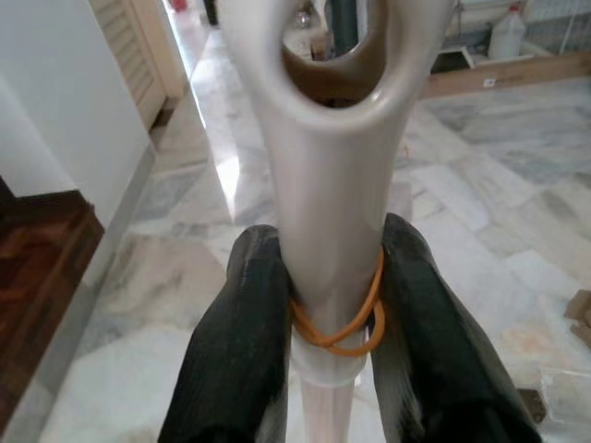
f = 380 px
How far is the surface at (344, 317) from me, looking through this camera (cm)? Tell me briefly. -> Looking through the camera, the surface at (344, 317) is about 7.9cm away.
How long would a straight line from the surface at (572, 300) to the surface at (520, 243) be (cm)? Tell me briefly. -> As the crow flies, the surface at (572, 300) to the surface at (520, 243) is 25.5cm.
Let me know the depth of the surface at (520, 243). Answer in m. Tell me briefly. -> The estimated depth of the surface at (520, 243) from the camera is 1.045m.
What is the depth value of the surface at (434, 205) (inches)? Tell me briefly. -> From where the picture was taken, the surface at (434, 205) is about 47.6in away.
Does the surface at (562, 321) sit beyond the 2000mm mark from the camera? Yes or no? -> no
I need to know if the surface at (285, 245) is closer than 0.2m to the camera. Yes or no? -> yes
